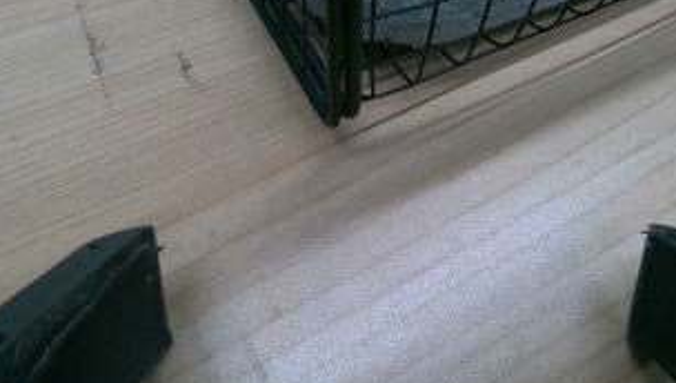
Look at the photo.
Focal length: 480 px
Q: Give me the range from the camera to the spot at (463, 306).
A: Maybe 3.9 in.
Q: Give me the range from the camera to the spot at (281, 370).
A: Maybe 3.6 in.
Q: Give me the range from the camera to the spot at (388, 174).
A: Maybe 4.5 in.
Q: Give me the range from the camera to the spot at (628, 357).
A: Maybe 3.6 in.
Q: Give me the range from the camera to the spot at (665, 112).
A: Maybe 4.8 in.
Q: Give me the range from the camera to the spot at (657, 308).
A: Maybe 3.1 in.
